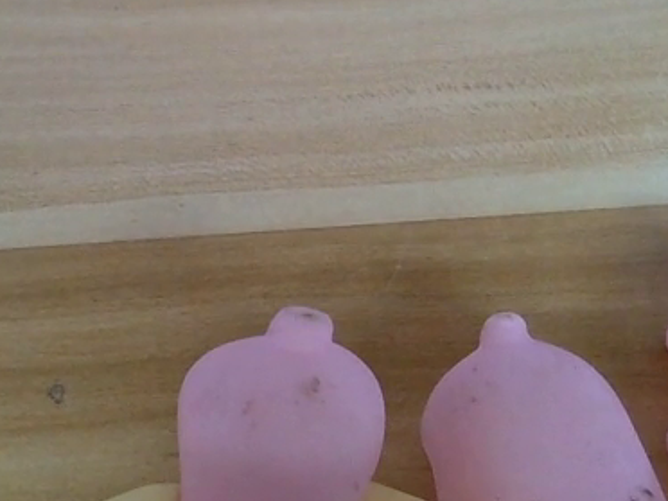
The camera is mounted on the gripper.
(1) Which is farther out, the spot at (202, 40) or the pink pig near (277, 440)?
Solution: The spot at (202, 40)
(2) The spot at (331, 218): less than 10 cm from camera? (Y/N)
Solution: N
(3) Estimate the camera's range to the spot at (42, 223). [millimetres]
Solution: 137 mm
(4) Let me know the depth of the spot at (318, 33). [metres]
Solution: 0.17 m
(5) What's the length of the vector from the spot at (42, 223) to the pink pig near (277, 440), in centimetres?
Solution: 8 cm
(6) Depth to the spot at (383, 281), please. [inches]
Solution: 5 in
